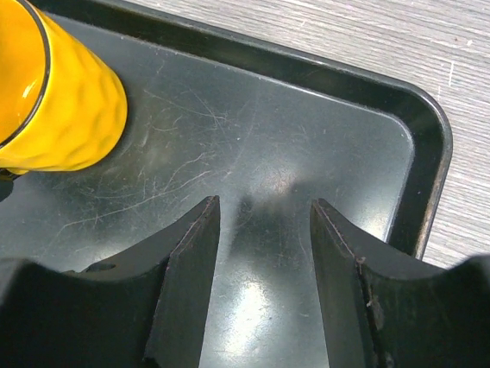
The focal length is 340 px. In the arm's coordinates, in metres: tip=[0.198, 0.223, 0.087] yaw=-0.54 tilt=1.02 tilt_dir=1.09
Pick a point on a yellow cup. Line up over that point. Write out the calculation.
Yellow cup: pixel (61, 100)
Where the gripper would land: (275, 207)
Offset right in the image ~ -0.098 m
Offset up in the image ~ 0.050 m
Image right, in the arm's axes = (cos(yaw), sin(yaw)) = (cos(-0.54), sin(-0.54)) = (0.858, -0.514)
Image up, in the arm's axes = (-sin(yaw), cos(yaw)) = (0.514, 0.858)
Move = offset right * image right + offset up * image up = -0.098 * (0.858, -0.514) + 0.050 * (0.514, 0.858) = (-0.058, 0.093) m
Target = tip + move = (0.198, 0.223) + (-0.058, 0.093) = (0.140, 0.316) m
Distance to move = sqrt((-0.058)**2 + 0.093**2) = 0.110 m
Lined up before moving (within 0.02 m)? 0.110 >= 0.02, so no
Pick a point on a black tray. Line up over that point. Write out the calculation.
Black tray: pixel (262, 125)
Where the gripper would land: (275, 207)
Offset right in the image ~ -0.009 m
Offset up in the image ~ 0.055 m
Image right, in the arm's axes = (cos(yaw), sin(yaw)) = (cos(-0.54), sin(-0.54)) = (0.858, -0.514)
Image up, in the arm's axes = (-sin(yaw), cos(yaw)) = (0.514, 0.858)
Move = offset right * image right + offset up * image up = -0.009 * (0.858, -0.514) + 0.055 * (0.514, 0.858) = (0.021, 0.052) m
Target = tip + move = (0.198, 0.223) + (0.021, 0.052) = (0.219, 0.275) m
Distance to move = sqrt(0.021**2 + 0.052**2) = 0.056 m
Lined up before moving (within 0.02 m)? 0.056 >= 0.02, so no
